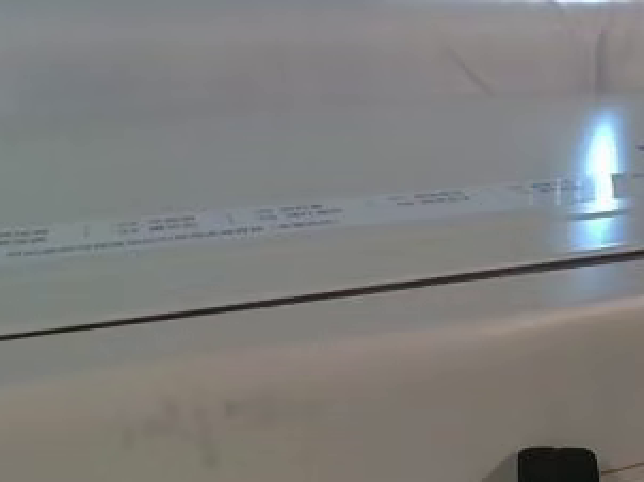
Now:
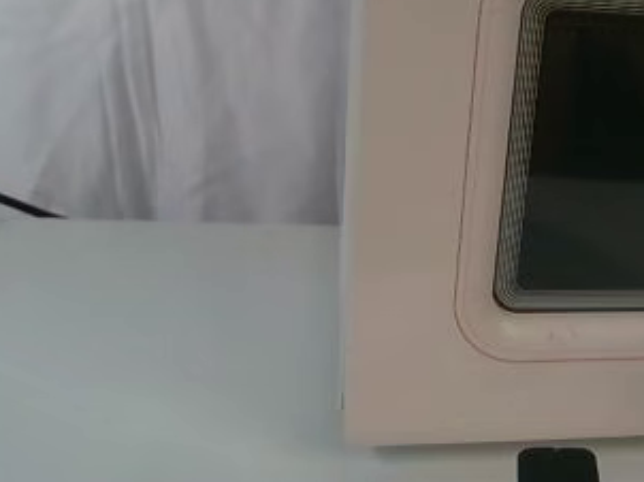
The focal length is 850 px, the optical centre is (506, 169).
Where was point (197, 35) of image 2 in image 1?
out of view
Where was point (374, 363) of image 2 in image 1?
out of view
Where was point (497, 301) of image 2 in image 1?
out of view
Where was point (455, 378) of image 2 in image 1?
out of view
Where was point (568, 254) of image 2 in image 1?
out of view
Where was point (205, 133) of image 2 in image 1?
out of view
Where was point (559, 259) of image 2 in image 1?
out of view
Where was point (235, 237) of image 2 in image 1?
out of view
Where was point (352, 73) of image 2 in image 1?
out of view
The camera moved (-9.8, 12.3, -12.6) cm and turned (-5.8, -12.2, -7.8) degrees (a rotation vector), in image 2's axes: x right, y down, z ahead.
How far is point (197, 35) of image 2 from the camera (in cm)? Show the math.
In image 1: out of view, so can't triangulate
Depth by eye: about 58.7 cm
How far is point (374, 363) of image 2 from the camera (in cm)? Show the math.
In image 1: out of view, so can't triangulate
Depth by eye: about 31.6 cm
